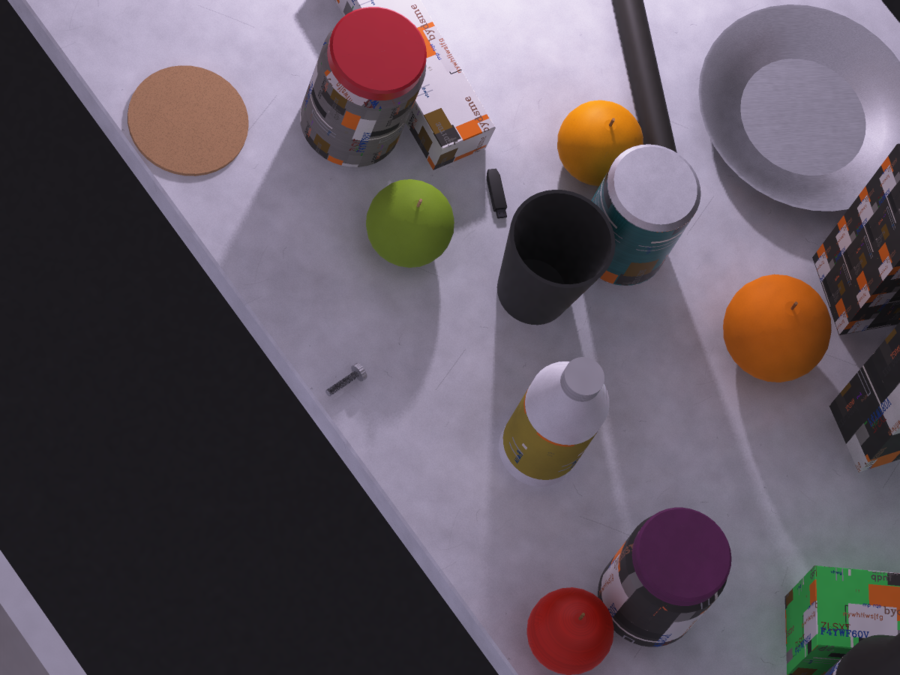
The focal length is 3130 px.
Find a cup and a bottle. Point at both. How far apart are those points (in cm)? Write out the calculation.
Cup: pixel (553, 255), depth ≈ 245.7 cm
Bottle: pixel (555, 421), depth ≈ 229.6 cm
Gap in the image plane ≈ 12.6 cm
Depth gap = 245.7 − 229.6 = 16.1 cm
Total distance = √(gap in the image plane² + depth gap²) = √(12.6² + 16.1²) = 20.4 cm
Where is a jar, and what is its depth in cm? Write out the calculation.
Location: (364, 86)
Edges: (315, 69), (413, 104)
Span in the image = √((413 − 315)² + (104 − 69)²) = 104 px
Physical span ≈ 7.9 cm
Distance = focal length × physical span / span in the image = 3130 × 7.9 / 104 = 237.8 cm
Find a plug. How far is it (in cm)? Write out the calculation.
Location: (496, 193)
Edges: (491, 169), (502, 217)
Span in the image = √((502 − 491)² + (217 − 169)²) = 49 px
Physical span ≈ 4.1 cm
Distance = focal length × physical span / span in the image = 3130 × 4.1 / 49 = 261.9 cm
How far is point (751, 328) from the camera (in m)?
2.413
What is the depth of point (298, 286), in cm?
241.9
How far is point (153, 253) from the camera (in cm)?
322.8
